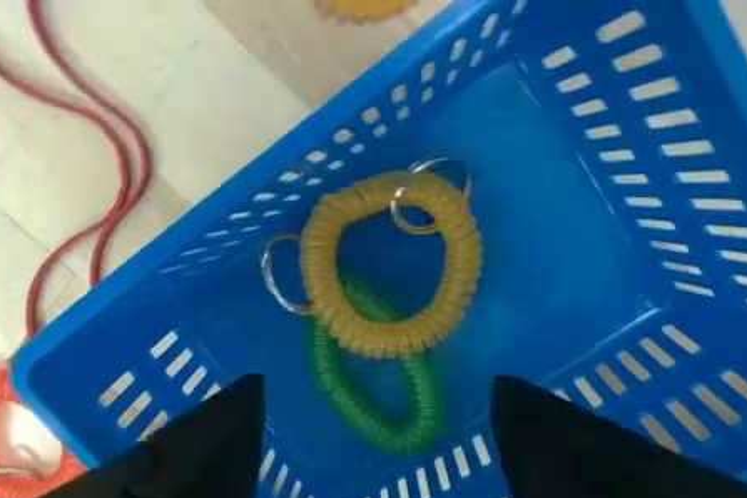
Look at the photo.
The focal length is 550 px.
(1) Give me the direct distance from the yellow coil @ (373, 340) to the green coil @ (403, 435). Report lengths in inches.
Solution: Approximately 1.6 in.
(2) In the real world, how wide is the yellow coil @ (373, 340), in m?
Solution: About 0.048 m.
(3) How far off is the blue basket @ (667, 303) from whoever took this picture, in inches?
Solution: About 6.1 in from the camera.
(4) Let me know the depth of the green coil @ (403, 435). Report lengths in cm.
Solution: I'd say 17.4 cm.
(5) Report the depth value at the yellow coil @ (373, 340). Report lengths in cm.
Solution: Approximately 15.2 cm.
